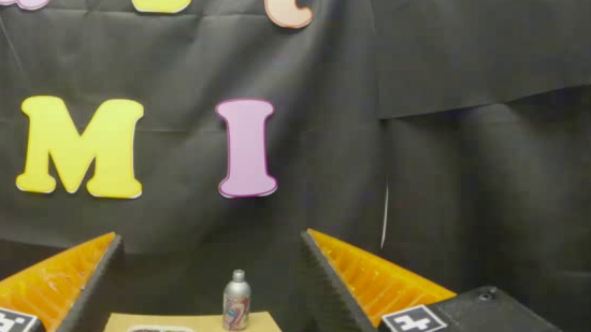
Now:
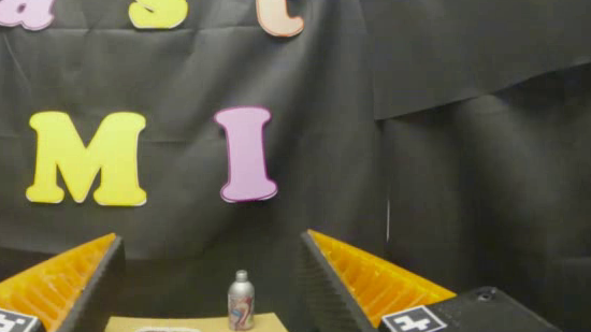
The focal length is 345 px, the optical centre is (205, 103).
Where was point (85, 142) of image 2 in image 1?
[79, 129]
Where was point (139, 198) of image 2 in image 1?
[133, 190]
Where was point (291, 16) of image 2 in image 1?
[300, 7]
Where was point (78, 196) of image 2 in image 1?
[71, 186]
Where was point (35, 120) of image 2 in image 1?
[28, 105]
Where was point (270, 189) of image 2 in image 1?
[269, 186]
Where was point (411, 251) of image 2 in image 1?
[406, 254]
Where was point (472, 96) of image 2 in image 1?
[481, 103]
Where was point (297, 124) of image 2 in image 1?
[299, 119]
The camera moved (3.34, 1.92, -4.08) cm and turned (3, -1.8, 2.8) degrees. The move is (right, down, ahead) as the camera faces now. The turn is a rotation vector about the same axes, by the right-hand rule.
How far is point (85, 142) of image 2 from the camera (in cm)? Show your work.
In image 1: (79, 129)
Lens distortion: too large to triangulate
Depth ≈ 92.4 cm
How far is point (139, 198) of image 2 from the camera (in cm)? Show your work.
In image 1: (133, 190)
Lens distortion: too large to triangulate
Depth ≈ 89.7 cm
